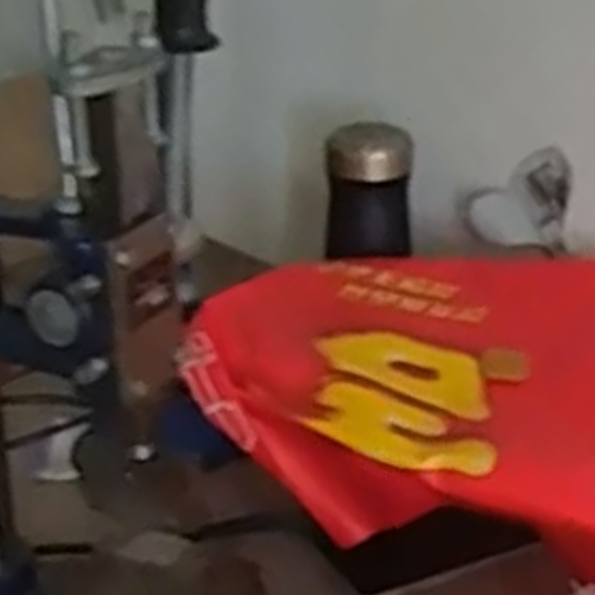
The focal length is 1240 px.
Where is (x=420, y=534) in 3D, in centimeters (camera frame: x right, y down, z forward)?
(7.9, 15.0, 79.3)

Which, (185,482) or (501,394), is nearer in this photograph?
(501,394)

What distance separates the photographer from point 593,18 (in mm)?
915

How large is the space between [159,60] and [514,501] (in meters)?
0.309

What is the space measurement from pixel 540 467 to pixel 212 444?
303mm

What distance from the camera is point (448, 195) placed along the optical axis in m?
1.055

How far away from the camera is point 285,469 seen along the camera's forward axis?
798mm

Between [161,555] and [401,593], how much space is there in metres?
0.167

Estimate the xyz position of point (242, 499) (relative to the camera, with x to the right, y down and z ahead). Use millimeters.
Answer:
(-41, 153, 948)

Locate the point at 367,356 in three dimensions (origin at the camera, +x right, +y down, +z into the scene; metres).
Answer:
(0.046, 0.039, 0.820)

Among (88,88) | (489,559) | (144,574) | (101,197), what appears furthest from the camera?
(489,559)

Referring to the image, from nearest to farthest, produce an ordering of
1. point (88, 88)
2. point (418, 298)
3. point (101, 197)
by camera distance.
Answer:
point (88, 88) < point (101, 197) < point (418, 298)

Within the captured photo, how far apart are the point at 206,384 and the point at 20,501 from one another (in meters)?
0.215

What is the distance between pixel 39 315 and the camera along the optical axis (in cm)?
60.4

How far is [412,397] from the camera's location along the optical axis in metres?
0.779

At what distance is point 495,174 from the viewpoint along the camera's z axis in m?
1.034

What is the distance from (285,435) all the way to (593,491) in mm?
209

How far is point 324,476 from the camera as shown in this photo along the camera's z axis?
0.813m

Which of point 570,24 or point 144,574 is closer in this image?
point 144,574

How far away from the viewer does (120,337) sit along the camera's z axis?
602 millimetres

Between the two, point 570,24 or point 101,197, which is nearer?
point 101,197

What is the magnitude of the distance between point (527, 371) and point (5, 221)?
36.0 cm

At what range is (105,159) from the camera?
582mm
